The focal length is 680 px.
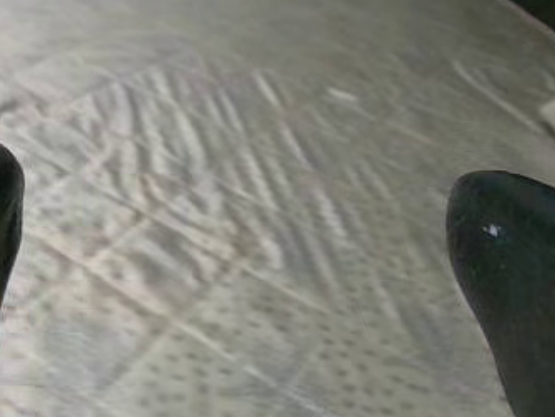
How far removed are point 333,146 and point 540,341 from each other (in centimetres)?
74.0

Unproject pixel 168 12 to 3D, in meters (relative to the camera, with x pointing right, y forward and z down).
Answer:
(-0.168, 1.012, -0.302)

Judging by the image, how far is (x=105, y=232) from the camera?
0.600 metres

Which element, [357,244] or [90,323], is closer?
[90,323]

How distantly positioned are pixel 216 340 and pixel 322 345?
88mm

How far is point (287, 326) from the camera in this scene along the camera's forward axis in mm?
571

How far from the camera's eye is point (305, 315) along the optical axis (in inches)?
23.09

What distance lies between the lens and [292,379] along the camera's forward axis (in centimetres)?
53.1

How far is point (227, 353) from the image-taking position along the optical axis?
53.3 centimetres

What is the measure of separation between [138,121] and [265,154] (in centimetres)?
15.0

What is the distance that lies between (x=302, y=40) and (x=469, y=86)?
265 millimetres

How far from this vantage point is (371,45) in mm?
1098

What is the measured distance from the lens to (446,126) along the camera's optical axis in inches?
36.90

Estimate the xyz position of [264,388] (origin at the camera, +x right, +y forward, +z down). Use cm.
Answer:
(-1.1, 51.7, 13.3)

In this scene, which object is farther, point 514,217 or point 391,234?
point 391,234

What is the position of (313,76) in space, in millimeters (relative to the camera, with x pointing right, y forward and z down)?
(50, 955, -185)

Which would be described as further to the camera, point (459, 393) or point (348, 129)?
point (348, 129)

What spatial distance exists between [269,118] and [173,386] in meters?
0.414

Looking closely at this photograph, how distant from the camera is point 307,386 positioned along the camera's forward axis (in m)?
0.529

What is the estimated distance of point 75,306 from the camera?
52.7cm

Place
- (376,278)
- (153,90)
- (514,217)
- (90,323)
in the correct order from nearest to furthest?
(514,217) < (90,323) < (376,278) < (153,90)

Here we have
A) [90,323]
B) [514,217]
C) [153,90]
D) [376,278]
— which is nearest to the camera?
[514,217]

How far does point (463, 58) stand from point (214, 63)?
46.7cm
